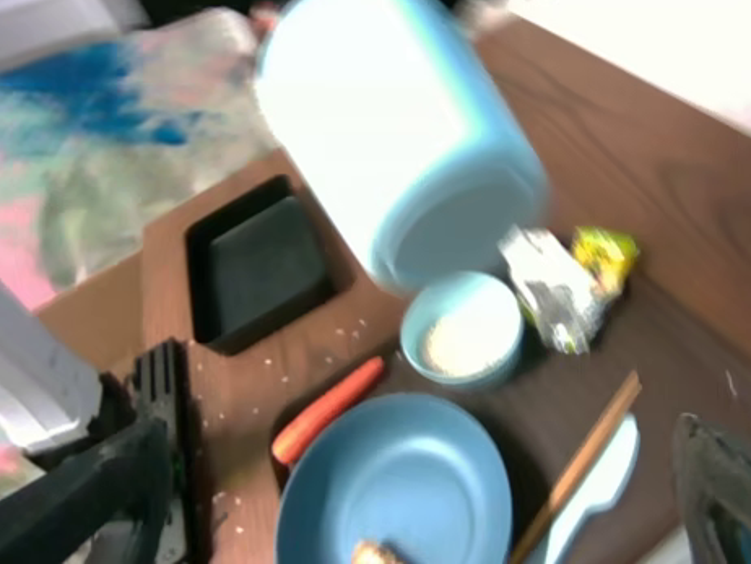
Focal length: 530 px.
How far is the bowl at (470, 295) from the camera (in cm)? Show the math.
Real size ≈ 12.3 cm
Opposite edges: (402, 329), (522, 329)
Size in the image = 522 - 402 = 120 px
Depth = focal length × real size / size in the image = 530 × 12.3 / 120 = 54.3 cm
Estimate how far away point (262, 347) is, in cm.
65.2
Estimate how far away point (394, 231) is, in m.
0.145
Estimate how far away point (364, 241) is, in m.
0.148
